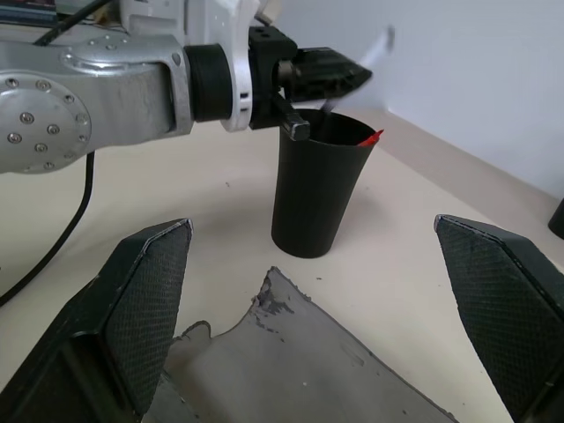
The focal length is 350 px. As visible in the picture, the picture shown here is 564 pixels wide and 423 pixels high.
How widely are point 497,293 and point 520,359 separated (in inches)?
0.52

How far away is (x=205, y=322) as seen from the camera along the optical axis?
9.48 inches

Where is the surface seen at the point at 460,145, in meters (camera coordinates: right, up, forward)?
(0.346, 0.124, 0.653)

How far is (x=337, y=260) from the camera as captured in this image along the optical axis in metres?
0.321

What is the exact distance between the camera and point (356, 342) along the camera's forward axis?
241 millimetres

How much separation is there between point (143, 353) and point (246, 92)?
0.542 feet

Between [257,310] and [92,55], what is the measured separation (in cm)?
18.8

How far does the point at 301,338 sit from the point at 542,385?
0.617 feet

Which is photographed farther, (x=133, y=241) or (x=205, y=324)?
(x=205, y=324)

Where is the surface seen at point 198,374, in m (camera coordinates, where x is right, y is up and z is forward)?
(-0.047, -0.097, 0.207)

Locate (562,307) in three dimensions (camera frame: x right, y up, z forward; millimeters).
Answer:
(49, -16, 59)

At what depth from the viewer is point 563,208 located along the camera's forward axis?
1.409ft

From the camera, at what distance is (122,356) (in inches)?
2.42

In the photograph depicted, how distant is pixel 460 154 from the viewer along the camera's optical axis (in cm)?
63.4

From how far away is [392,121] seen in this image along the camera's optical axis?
742 mm

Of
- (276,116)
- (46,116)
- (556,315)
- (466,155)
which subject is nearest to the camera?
(556,315)

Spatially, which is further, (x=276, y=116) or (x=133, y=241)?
(x=276, y=116)

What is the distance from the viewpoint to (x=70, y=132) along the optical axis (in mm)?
173

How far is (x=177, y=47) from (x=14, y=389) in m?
0.180

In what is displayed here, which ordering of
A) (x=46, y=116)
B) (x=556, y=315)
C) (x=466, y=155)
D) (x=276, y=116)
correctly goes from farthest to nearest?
(x=466, y=155)
(x=276, y=116)
(x=46, y=116)
(x=556, y=315)

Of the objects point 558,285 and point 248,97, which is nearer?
point 558,285

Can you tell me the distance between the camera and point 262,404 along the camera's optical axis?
197mm

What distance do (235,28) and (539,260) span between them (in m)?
0.178
